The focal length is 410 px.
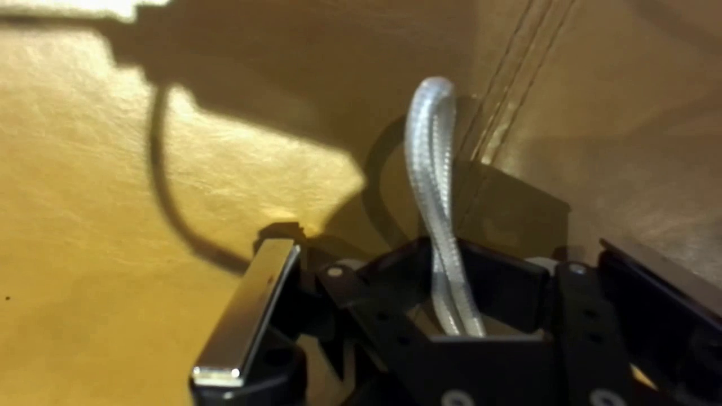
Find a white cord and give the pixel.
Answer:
[426,192]

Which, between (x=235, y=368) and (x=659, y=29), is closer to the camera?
(x=235, y=368)

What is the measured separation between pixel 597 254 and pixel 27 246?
200mm

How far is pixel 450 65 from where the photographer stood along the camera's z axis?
134mm

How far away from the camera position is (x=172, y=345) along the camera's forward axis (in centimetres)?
15.5

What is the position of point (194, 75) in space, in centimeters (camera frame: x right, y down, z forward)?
(-5.3, -4.1, 13.2)

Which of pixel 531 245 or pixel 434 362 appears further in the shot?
pixel 531 245

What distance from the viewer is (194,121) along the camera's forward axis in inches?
5.34

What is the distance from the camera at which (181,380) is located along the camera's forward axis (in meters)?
0.159

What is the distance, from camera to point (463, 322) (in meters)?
0.143

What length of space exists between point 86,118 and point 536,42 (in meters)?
0.147

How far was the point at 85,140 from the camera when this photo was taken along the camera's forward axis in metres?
0.136

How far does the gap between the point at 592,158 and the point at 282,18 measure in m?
0.112

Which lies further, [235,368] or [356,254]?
[356,254]

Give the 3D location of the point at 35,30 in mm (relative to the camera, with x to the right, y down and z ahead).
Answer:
(-99, -53, 127)

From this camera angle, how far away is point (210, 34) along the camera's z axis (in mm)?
130

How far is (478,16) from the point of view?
13.0cm

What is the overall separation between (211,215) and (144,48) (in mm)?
57
